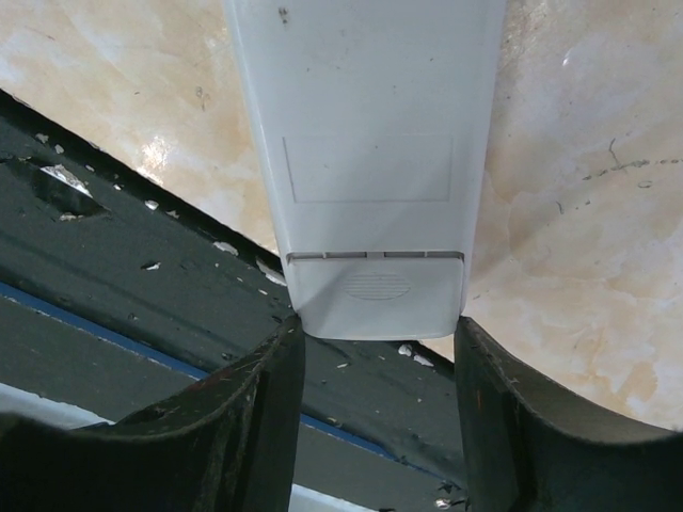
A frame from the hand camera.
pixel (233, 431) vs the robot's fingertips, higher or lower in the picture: lower
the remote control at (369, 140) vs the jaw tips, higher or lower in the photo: higher
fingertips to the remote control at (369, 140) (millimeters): 67
